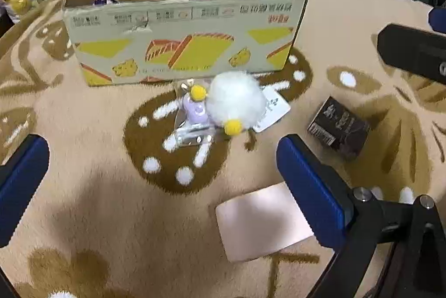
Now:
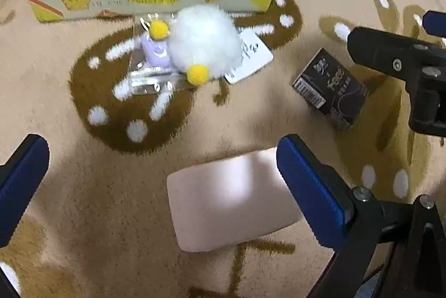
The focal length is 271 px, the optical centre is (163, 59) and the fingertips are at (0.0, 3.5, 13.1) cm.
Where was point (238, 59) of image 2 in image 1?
[262, 112]
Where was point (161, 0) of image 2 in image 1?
[197, 67]
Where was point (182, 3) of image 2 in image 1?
[215, 69]
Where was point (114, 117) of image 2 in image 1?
[165, 166]
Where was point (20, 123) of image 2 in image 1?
[80, 174]
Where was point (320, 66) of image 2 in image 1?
[328, 111]
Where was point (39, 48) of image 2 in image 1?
[92, 109]
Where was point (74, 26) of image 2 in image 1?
[122, 90]
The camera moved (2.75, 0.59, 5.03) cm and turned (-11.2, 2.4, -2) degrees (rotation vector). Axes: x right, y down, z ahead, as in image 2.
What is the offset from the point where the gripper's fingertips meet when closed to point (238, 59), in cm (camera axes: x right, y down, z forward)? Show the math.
Same point in image 1: (262, 112)
Lens distortion: small
Without the rotation = (262, 112) rotated by (11.2, -2.4, 2) degrees = (247, 61)
Parallax in x = 247 − 238 = 9 px, too small to triangulate
Depth ≈ 21.4 cm
Right of the camera ≈ 6.1 cm
Down from the camera ≈ 0.0 cm
Offset = (right, down, depth) − fingertips = (6.1, 0.0, 21.4) − (0.0, 3.5, 13.1) = (6.1, -3.5, 8.3) cm
Would the fingertips close on that exact spot? no
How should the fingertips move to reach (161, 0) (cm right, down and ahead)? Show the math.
Same point in image 1: (197, 67)
Lens distortion: small
Without the rotation = (197, 67) rotated by (11.2, -2.4, 2) degrees = (186, 15)
Parallax in x = 186 − 161 = 25 px
Pixels from centre = 186 − 163 = 23 px
Depth = (focal length × move right − pixels from centre × move ahead) ÷ parallax = (271 × 2.75 − 23 × 5.03) ÷ 25 = (745.25 − 115.69) ÷ 25 = 629.56 ÷ 25 = 25.2 cm
Right of the camera = (x − centre x) × depth ÷ focal length = (161 − 163) × 25.2 ÷ 271 = -0.2 cm
Down from the camera = (y − centre y) × depth ÷ focal length = (0 − 59) × 25.2 ÷ 271 = -5.5 cm
Offset = (right, down, depth) − fingertips = (-0.2, -5.5, 25.2) − (0.0, 3.5, 13.1) = (-0.2, -9.0, 12.1) cm
Would the fingertips close on that exact spot? no
